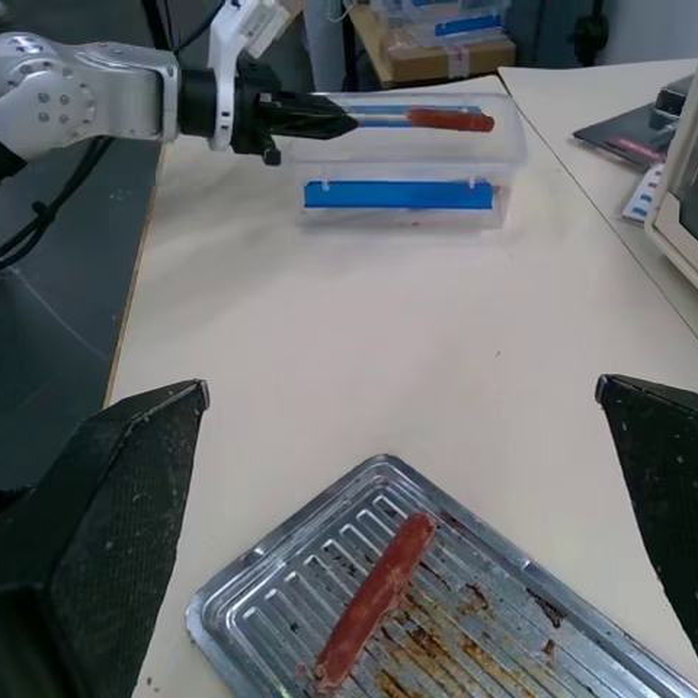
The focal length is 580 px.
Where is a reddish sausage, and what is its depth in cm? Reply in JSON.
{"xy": [380, 592], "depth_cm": 25.2}
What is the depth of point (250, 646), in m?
0.248
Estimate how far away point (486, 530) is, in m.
0.281
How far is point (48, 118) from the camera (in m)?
0.363
